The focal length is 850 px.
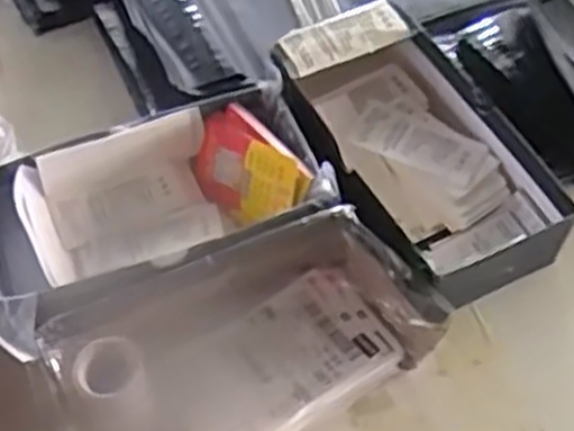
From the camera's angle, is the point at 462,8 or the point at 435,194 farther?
the point at 462,8

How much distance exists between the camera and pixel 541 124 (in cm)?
60.5

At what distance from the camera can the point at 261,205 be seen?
1.871ft

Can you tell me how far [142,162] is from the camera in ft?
1.967

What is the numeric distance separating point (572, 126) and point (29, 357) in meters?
0.386

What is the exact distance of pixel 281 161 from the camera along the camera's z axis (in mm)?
553

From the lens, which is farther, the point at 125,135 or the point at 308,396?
the point at 125,135

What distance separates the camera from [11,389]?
207.8cm

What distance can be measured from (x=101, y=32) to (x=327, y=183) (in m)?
0.289

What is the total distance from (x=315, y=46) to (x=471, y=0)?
167 mm

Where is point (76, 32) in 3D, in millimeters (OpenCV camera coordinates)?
(-180, -156, 729)

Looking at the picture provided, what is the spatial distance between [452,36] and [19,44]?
360 millimetres

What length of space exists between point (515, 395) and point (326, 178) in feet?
0.586

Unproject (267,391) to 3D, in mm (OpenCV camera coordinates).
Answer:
(-12, 109, 526)

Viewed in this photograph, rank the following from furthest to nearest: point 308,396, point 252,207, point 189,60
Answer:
point 189,60
point 252,207
point 308,396

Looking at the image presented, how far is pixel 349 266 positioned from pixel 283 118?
0.367ft

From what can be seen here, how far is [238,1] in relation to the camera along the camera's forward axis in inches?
28.13

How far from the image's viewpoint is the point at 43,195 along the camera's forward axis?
58.6cm

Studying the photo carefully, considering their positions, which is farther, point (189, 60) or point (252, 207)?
point (189, 60)

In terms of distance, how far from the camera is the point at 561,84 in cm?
62.0

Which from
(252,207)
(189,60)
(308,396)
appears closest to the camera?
(308,396)

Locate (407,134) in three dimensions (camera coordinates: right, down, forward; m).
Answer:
(0.083, -0.056, 0.602)

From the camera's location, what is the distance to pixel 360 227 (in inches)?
20.80
